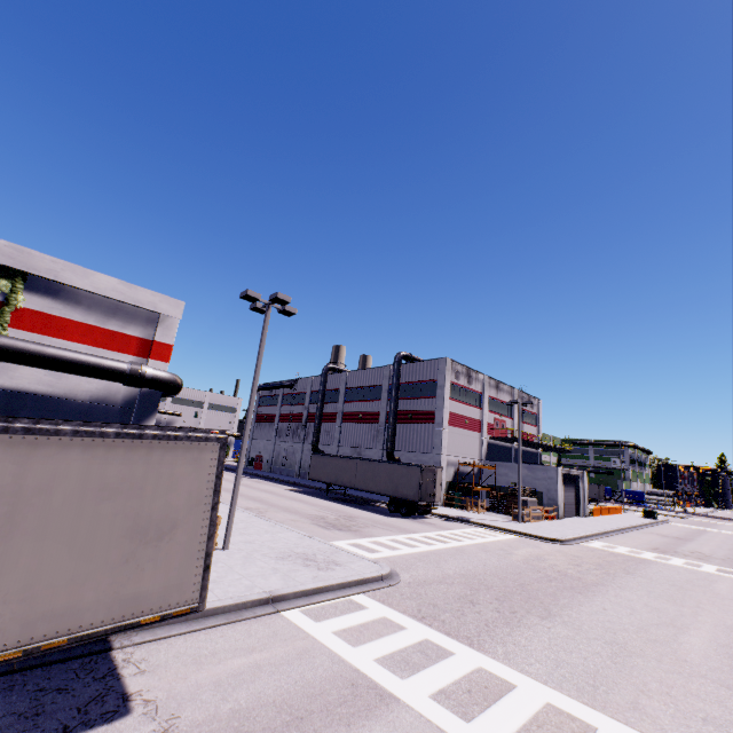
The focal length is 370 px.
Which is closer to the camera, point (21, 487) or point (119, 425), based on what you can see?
point (21, 487)

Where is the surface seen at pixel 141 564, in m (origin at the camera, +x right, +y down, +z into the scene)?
(-3.30, 2.89, 5.37)

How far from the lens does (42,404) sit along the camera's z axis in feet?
51.3

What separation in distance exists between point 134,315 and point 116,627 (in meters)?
16.8

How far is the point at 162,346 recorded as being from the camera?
18891mm

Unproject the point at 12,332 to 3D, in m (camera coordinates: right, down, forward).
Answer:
(-14.70, -1.40, 15.20)

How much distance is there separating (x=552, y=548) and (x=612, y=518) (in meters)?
27.4

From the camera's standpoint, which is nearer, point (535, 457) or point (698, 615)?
point (698, 615)

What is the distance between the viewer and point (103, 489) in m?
5.15

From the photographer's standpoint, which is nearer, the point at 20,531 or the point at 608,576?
the point at 20,531

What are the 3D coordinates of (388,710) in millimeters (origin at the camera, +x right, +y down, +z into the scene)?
(376, 5788, 6164)

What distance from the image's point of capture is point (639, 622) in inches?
449

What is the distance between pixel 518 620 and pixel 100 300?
2112 centimetres

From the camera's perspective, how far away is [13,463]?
4.55 meters

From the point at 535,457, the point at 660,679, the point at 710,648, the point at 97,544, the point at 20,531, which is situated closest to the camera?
the point at 20,531

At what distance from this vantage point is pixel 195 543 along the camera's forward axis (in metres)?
5.90

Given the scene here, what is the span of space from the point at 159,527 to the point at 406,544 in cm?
1559

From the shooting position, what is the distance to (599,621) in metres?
11.1

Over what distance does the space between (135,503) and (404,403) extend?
37.0 metres

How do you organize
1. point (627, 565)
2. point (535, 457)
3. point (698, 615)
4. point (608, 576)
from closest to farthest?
1. point (698, 615)
2. point (608, 576)
3. point (627, 565)
4. point (535, 457)

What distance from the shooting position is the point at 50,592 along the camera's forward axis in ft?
15.3

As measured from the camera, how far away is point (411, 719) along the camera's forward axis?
6.00 metres

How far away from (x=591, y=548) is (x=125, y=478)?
2723 centimetres
